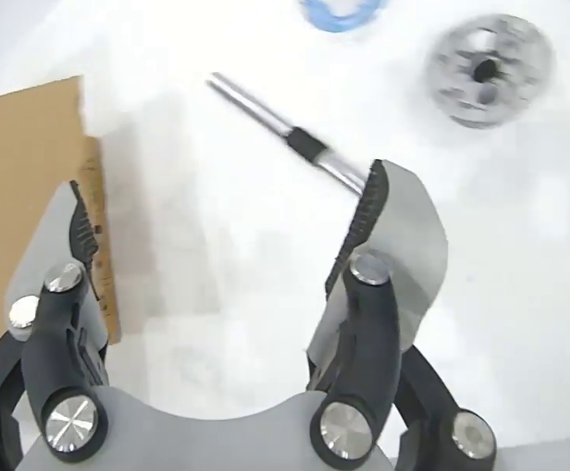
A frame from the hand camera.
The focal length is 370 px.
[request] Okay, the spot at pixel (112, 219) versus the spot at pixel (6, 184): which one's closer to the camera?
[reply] Comparing how far the spot at pixel (112, 219) and the spot at pixel (6, 184) are from the camera, the nearer is the spot at pixel (6, 184).
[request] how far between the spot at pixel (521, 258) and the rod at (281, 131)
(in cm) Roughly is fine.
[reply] The straight-line distance between the spot at pixel (521, 258) and the rod at (281, 131) is 19 cm.
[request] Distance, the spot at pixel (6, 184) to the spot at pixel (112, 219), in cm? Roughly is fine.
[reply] The vector from the spot at pixel (6, 184) to the spot at pixel (112, 219) has a length of 15 cm.
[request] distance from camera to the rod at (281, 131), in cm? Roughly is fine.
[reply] Along the camera's viewing axis, the rod at (281, 131) is 31 cm out.
